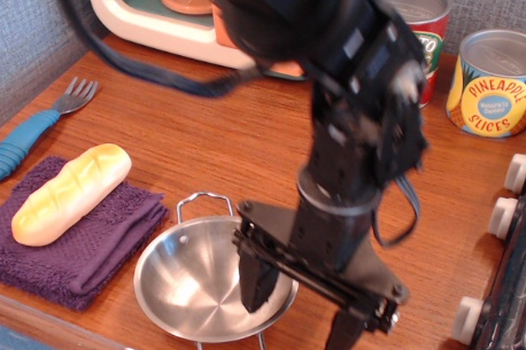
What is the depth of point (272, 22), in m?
0.206
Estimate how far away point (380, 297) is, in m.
0.360
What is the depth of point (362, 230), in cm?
36.0
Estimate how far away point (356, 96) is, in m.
0.255
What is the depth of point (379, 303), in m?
0.366
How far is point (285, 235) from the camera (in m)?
0.368
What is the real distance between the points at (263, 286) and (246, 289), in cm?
1.1
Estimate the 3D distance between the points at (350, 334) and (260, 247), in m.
0.067
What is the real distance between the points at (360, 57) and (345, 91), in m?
0.015
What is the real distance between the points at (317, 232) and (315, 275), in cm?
3.9
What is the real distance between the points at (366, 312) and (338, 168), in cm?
8.5
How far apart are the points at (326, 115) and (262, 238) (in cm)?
9.1
